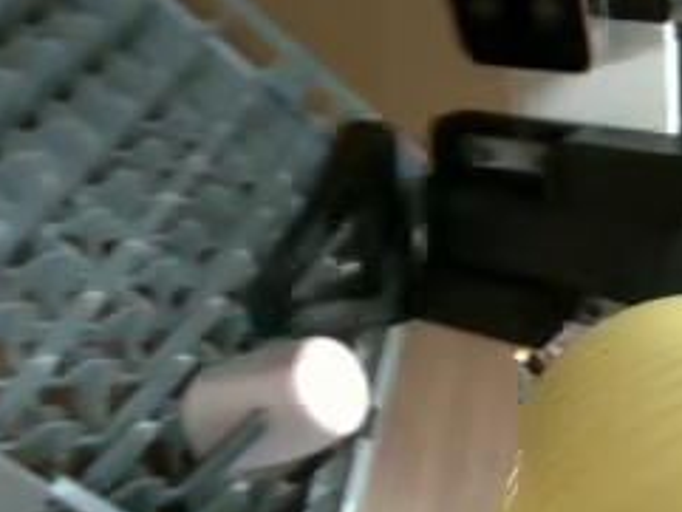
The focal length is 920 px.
greater camera distance (the point at [29, 236], the point at [275, 145]): The point at [275, 145]
the point at [516, 171]/the point at [423, 487] farther from lens: The point at [423, 487]
sensor-to-point at [621, 134] distance: 25.3 cm
more remote of the point at [502, 213] and the point at [188, 148]: The point at [188, 148]
Euclidean the point at [188, 148]–the point at [423, 487]: 30.4 cm
